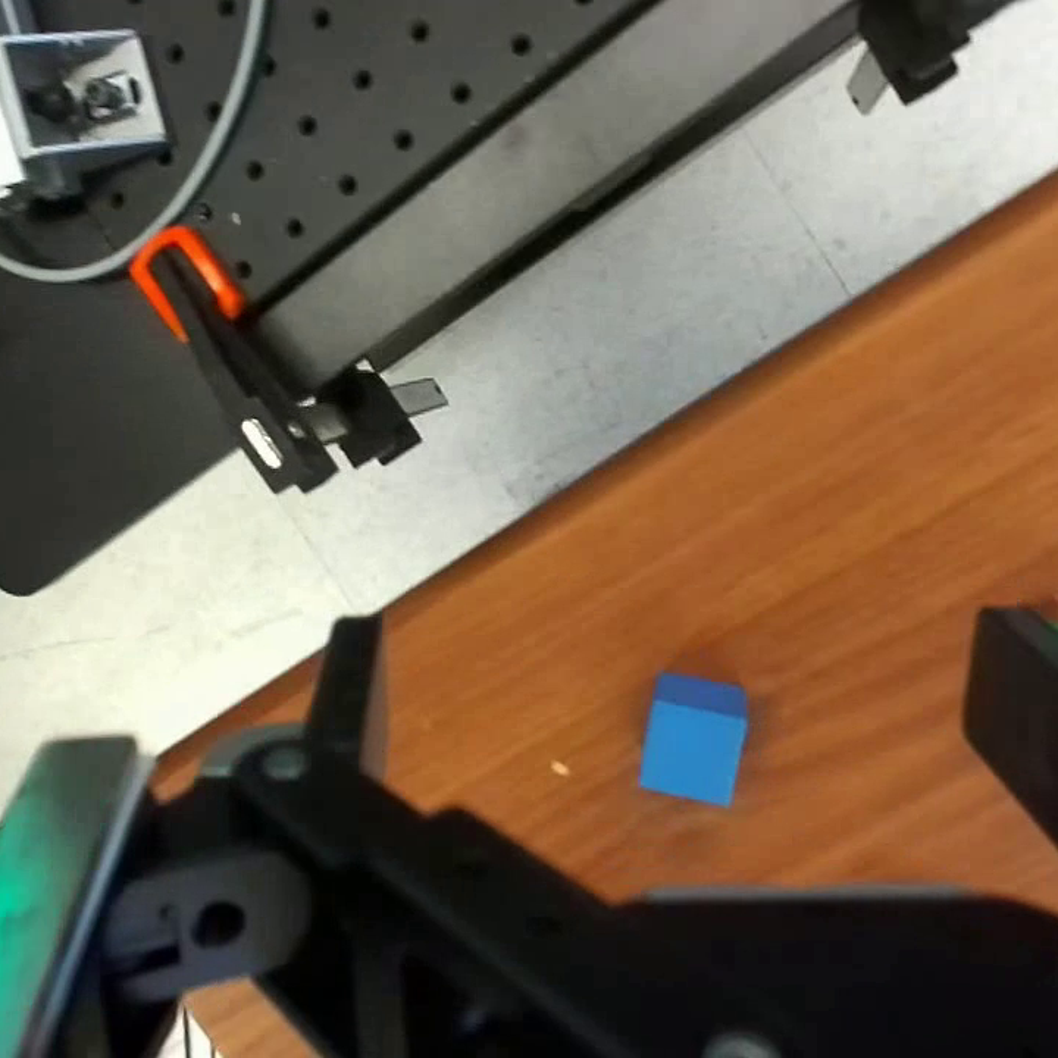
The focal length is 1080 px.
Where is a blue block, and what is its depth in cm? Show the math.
Location: (698, 710)
Endpoints: (683, 796), (706, 681)
Size in pixels = √((706 - 683)² + (796 - 681)²) = 117 px
Real size ≈ 3.8 cm
Depth = focal length × real size / size in pixels = 1080 × 3.8 / 117 = 35.1 cm
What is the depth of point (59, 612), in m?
1.34
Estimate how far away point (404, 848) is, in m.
0.09
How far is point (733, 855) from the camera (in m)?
0.38
